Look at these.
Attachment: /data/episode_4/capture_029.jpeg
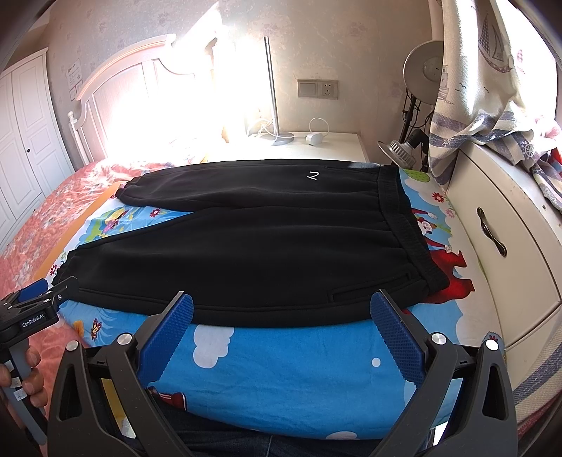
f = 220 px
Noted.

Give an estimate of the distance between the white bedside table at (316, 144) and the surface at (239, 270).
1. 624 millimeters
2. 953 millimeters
1. 624 millimeters
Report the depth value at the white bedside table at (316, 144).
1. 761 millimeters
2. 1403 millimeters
1. 761 millimeters
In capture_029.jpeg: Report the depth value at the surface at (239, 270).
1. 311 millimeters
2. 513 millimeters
1. 311 millimeters
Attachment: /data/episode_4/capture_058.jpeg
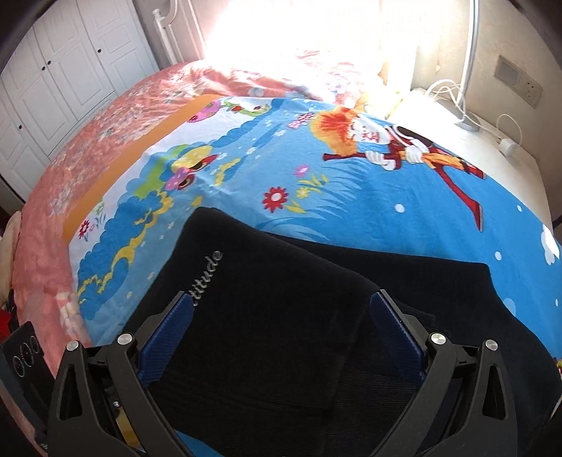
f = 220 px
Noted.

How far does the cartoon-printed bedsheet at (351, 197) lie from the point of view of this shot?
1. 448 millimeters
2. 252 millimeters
2. 252 millimeters
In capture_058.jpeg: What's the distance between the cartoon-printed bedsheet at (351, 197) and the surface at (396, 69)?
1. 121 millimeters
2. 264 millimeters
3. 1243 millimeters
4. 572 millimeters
4. 572 millimeters
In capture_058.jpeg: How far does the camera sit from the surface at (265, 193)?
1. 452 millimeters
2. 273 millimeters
2. 273 millimeters
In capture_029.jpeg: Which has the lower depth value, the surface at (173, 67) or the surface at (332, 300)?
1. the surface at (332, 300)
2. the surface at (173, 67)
1. the surface at (332, 300)
